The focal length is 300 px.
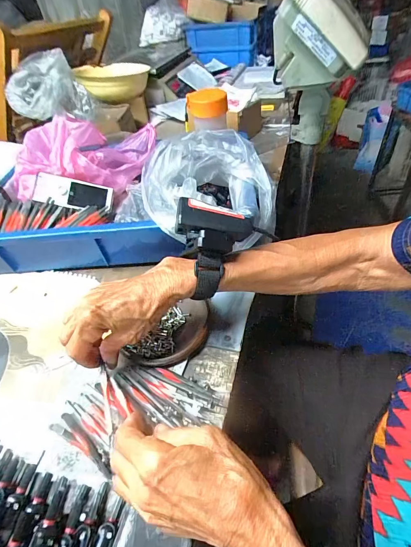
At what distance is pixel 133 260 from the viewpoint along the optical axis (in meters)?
0.454

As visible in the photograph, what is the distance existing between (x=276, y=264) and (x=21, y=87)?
70.6 centimetres

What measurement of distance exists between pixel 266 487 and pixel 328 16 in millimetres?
587

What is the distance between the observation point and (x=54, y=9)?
3.978 feet

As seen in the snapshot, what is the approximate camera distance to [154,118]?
0.908 m

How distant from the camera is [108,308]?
0.877ft

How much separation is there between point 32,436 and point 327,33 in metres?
0.644

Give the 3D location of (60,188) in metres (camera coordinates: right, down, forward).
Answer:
(-0.240, -0.137, 0.537)

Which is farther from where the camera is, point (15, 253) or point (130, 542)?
point (15, 253)

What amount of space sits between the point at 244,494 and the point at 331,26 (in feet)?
1.940

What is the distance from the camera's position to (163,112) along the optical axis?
0.897m

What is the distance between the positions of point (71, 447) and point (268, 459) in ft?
0.942

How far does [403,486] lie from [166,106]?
97.5 centimetres

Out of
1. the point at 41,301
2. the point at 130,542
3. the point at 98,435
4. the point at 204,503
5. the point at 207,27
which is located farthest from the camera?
the point at 207,27

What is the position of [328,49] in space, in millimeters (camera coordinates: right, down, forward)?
(188, -335, 487)

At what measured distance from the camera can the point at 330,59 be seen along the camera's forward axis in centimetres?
49.6

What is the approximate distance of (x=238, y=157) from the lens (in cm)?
45.1

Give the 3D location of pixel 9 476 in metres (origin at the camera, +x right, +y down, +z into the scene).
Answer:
(-0.168, 0.176, 0.255)

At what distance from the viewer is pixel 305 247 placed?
0.974ft

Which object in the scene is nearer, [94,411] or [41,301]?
[94,411]

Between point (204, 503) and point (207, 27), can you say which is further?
point (207, 27)

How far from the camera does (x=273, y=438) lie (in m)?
0.443

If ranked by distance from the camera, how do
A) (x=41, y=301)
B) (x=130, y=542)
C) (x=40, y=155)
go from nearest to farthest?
(x=130, y=542), (x=41, y=301), (x=40, y=155)
